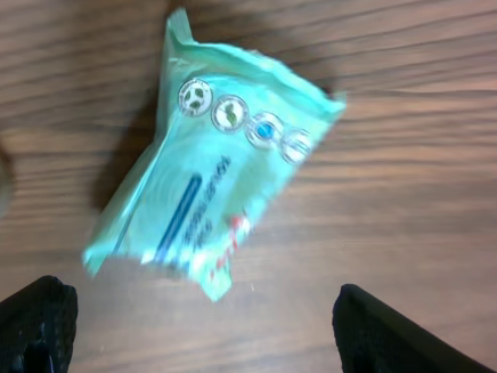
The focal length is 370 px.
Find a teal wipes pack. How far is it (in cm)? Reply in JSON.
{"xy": [247, 116], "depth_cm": 14.5}
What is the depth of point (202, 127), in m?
0.144
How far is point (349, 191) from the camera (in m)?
0.191
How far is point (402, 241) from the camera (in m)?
0.210
